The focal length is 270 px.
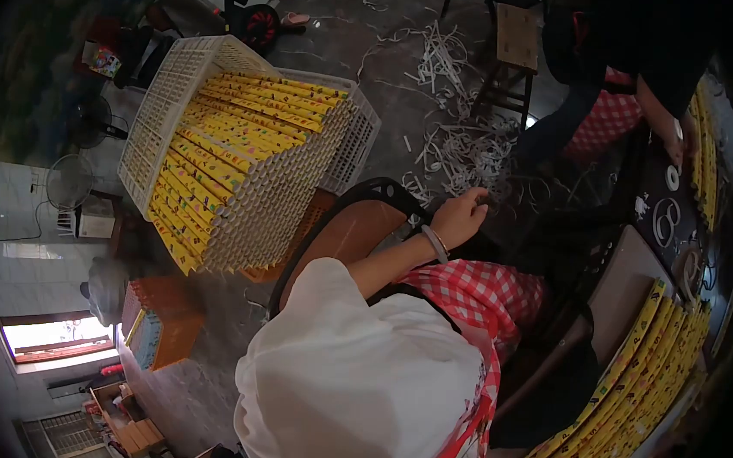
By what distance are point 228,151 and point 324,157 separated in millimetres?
349

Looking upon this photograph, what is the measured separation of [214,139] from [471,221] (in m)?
0.712

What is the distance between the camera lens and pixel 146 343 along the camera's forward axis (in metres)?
1.198

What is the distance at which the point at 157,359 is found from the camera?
1.341m

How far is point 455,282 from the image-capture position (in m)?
0.443

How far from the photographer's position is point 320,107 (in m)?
0.758

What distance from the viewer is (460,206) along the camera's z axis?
1.207ft

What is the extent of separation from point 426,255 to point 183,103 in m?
0.779

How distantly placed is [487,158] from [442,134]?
0.816 feet

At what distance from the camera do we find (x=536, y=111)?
1.097 metres

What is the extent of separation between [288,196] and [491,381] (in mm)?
758

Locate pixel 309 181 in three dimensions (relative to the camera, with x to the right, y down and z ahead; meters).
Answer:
(-0.194, -0.163, 0.878)

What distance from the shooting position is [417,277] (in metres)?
0.453

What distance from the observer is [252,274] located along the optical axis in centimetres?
101.2

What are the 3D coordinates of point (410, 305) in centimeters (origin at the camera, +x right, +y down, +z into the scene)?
(6.5, 11.0, 36.8)

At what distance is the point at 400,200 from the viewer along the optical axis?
23.86 inches

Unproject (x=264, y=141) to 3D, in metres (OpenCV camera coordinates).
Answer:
(-0.295, -0.254, 0.702)
